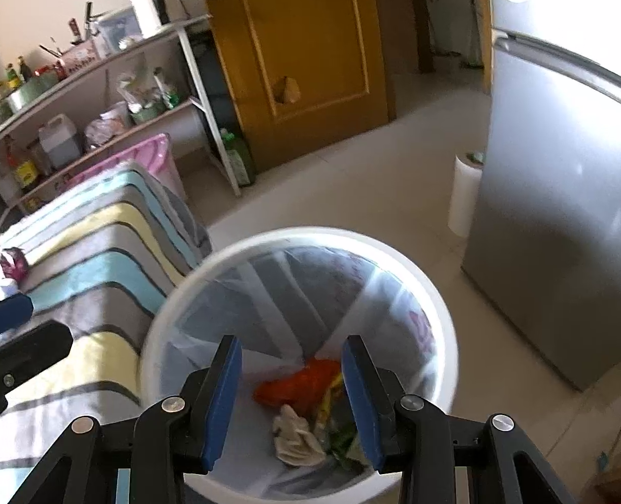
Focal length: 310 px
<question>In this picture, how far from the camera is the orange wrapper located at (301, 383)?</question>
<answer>33 cm</answer>
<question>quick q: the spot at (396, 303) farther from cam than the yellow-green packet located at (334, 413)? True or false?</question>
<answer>false</answer>
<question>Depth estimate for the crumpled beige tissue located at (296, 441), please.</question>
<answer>27 cm</answer>
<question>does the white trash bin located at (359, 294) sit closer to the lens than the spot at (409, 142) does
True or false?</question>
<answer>true</answer>
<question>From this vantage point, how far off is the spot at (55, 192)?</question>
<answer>104 cm</answer>
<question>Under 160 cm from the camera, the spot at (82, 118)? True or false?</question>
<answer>true</answer>
